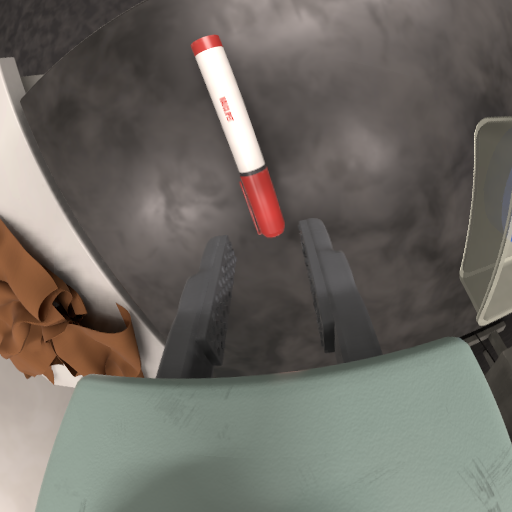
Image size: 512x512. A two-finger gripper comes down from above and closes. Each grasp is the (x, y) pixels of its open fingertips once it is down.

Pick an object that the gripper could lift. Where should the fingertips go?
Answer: [[213, 148], [273, 130]]

